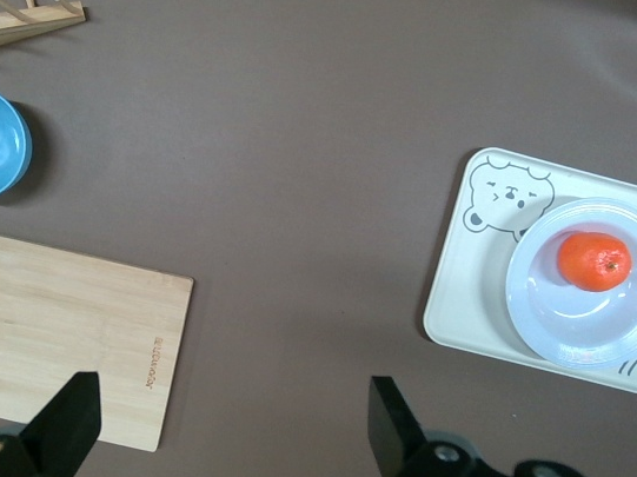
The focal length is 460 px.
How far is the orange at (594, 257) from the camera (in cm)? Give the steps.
Physical size ~ 7.3 cm
Opposite edges: (594, 232), (594, 291)
Apparent size = 291 - 232 = 59 px
Distance from the camera = focal length * physical size / apparent size = 460 * 7.3 / 59 = 56.9 cm
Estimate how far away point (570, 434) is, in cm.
61.5
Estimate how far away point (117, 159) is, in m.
0.591
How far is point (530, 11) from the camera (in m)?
0.583
